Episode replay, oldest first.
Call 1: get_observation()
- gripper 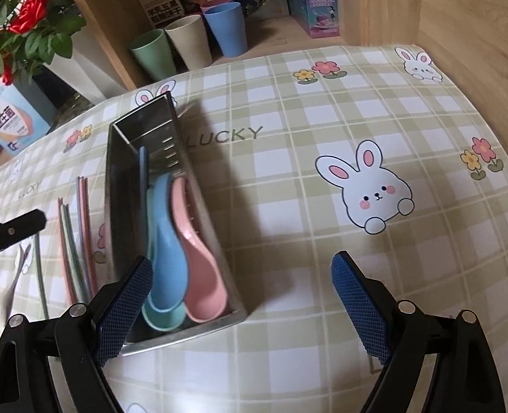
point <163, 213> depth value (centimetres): 20.5
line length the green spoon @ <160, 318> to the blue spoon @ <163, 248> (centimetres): 5.9
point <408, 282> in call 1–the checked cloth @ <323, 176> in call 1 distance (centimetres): 12.3
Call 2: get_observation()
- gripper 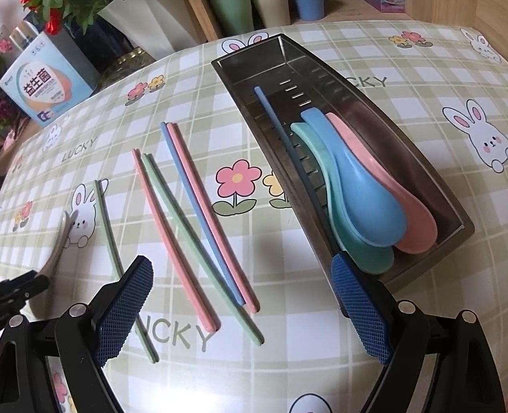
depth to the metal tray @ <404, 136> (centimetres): 14.5
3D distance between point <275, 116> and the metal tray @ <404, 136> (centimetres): 12.8
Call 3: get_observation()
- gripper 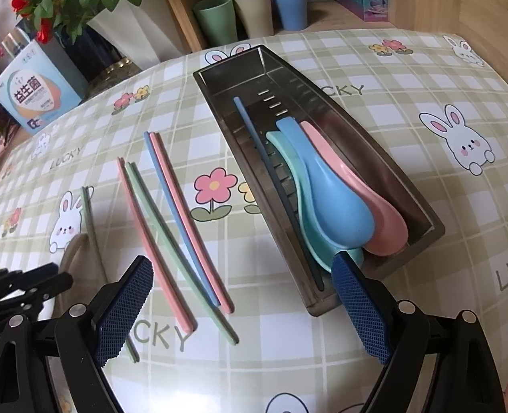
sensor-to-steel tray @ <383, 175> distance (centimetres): 15.7
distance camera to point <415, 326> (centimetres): 6.1
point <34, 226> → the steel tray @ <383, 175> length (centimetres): 44.6
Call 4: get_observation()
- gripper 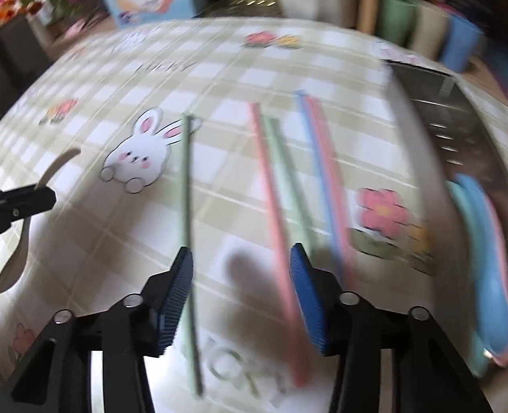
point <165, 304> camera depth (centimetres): 7.6
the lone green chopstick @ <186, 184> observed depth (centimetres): 18.2
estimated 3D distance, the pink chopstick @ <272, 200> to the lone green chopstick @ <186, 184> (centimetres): 6.5
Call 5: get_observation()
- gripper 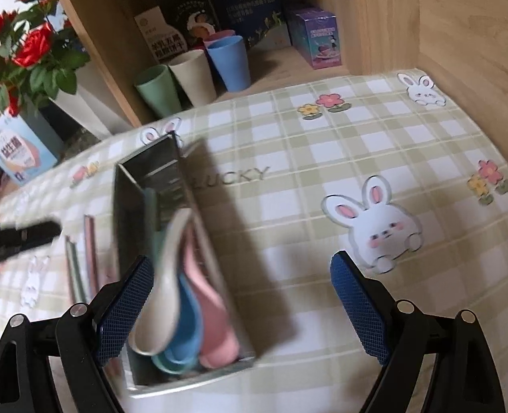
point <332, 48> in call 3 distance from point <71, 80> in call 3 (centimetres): 60.7
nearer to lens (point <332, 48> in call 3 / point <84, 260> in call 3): point <84, 260> in call 3
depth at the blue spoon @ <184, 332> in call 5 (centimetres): 16.2
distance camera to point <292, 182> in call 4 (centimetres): 17.6
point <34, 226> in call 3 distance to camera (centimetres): 26.8
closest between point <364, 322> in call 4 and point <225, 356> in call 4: point <364, 322> in call 4
